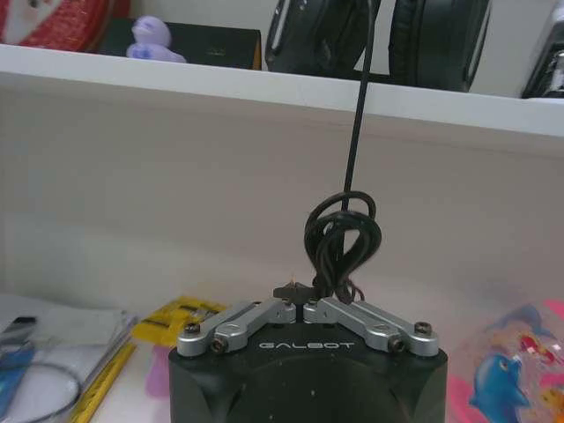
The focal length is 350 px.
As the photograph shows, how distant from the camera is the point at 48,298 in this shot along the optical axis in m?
0.537

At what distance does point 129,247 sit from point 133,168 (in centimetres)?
11.3

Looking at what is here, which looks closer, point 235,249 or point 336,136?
point 336,136

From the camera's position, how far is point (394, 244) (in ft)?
1.432

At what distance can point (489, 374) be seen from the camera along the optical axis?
0.364m

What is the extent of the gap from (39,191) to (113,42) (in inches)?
11.08

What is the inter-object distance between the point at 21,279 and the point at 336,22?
59.3 cm

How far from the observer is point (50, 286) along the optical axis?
1.743ft

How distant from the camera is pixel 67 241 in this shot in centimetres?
51.0

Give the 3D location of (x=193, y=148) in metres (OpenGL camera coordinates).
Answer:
(-0.111, 0.088, -0.452)

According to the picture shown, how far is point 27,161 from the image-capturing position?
495 mm

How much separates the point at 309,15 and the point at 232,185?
0.273 m

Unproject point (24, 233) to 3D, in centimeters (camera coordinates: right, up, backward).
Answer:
(-38.7, -2.8, -52.1)

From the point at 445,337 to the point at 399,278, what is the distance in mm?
100

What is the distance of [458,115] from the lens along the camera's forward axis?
187 mm

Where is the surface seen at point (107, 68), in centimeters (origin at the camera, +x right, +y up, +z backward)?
(-10.7, 9.2, -21.3)

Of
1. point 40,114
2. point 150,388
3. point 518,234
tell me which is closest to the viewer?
point 150,388

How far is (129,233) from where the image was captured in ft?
1.612

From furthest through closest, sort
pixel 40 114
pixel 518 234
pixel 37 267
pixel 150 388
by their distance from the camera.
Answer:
pixel 37 267 > pixel 40 114 > pixel 518 234 > pixel 150 388

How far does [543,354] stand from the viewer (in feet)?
1.080

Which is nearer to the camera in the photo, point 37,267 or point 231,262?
point 231,262

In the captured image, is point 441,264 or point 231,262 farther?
point 231,262

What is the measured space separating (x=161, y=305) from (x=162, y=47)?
1.204ft
